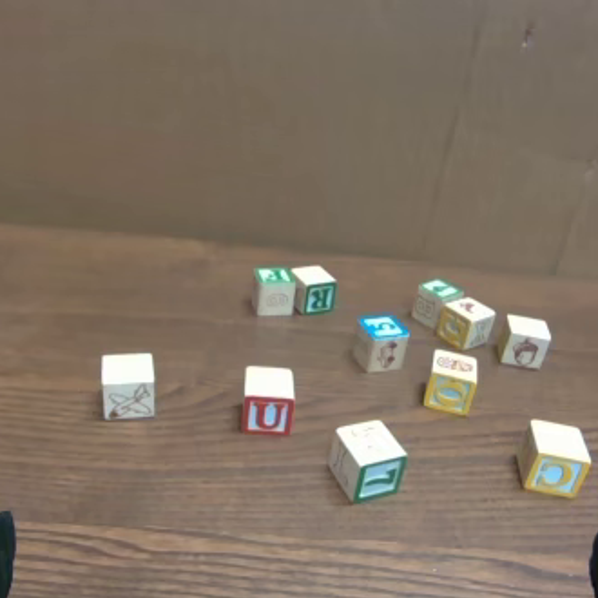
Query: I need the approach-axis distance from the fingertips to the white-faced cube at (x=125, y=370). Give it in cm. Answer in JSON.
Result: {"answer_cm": 23.5}
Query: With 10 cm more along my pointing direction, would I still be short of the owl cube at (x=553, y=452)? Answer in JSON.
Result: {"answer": true}
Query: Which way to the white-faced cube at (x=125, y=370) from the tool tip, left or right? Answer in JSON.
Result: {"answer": "left"}
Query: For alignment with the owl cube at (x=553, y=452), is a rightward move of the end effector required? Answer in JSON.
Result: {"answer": true}
